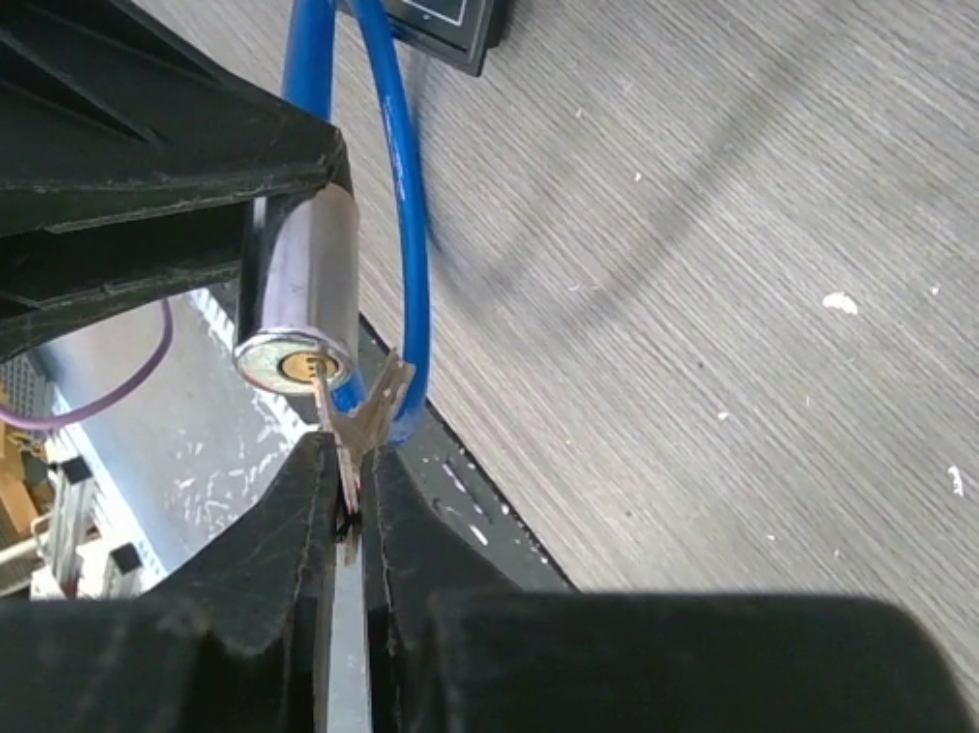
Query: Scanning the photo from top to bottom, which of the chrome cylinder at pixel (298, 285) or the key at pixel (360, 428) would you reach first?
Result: the chrome cylinder
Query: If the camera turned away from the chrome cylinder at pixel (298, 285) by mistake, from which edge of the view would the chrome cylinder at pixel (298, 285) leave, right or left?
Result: left
